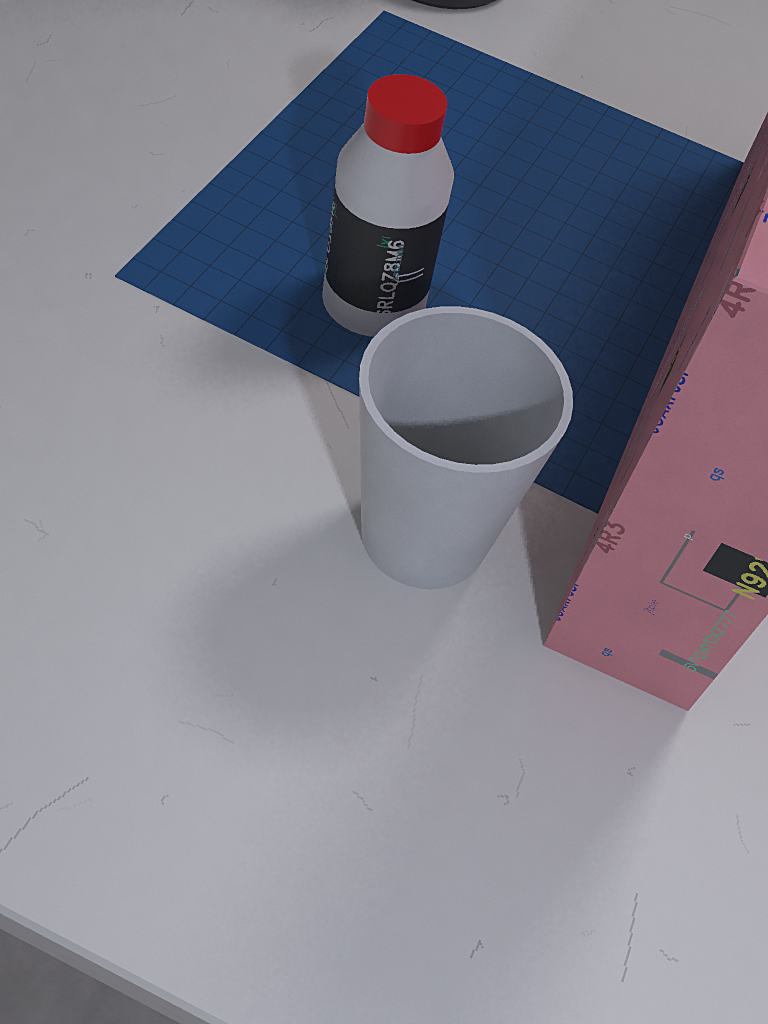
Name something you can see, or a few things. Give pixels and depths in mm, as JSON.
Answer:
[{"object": "cup", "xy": [459, 415], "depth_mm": 423}]

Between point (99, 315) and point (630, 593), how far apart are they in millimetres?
255

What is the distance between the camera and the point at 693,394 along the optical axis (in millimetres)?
300

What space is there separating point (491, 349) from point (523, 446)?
3.6 cm

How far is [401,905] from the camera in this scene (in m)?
0.361

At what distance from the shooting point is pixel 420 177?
43.4 centimetres

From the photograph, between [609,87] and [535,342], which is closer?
[535,342]

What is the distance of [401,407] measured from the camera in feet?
1.357

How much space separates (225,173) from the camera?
1.787 ft

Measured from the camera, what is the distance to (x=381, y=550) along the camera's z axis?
0.417 meters

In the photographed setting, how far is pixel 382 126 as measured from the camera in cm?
42.1

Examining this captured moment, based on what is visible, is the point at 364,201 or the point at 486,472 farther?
the point at 364,201

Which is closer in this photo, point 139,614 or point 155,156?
point 139,614

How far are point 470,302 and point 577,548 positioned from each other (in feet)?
0.440

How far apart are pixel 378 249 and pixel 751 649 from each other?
0.213 m

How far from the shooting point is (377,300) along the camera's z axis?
0.479 m

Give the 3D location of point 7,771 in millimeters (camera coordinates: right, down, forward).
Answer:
(-122, 84, 369)

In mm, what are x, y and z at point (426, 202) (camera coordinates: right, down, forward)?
(16, -120, 440)
